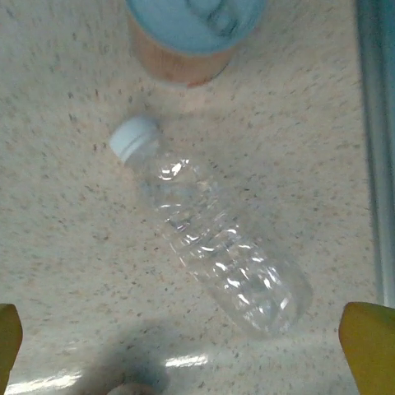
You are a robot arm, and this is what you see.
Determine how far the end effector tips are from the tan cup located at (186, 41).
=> About 0.139 m
